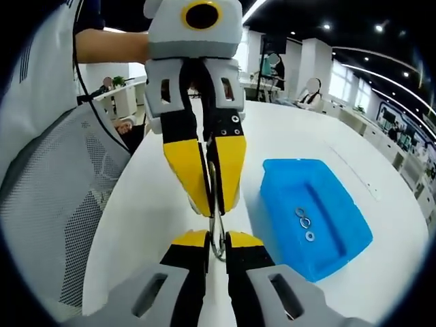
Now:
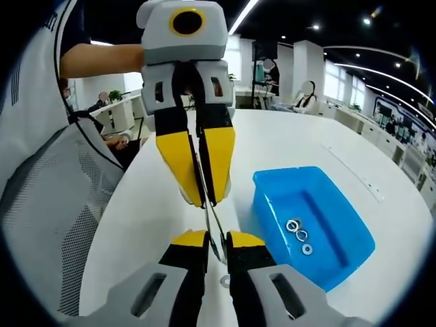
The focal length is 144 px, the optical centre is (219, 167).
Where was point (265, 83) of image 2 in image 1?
[271, 77]
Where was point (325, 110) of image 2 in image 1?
[329, 108]
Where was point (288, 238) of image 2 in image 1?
[293, 224]
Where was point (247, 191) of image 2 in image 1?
[256, 177]
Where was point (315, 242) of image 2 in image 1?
[317, 230]
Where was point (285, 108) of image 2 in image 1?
[290, 103]
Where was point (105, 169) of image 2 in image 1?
[112, 153]
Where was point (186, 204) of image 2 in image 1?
hidden
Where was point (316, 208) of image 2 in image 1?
[318, 199]
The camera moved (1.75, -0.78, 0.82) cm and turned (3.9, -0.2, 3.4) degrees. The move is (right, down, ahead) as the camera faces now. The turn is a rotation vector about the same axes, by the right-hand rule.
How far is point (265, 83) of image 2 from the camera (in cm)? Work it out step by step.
Match in image 1: (271, 77)
Lens distortion: too large to triangulate
Depth by eye ≈ 162.3 cm
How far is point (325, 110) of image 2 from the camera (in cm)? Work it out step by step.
Match in image 1: (329, 108)
Lens distortion: too large to triangulate
Depth by eye ≈ 239.8 cm
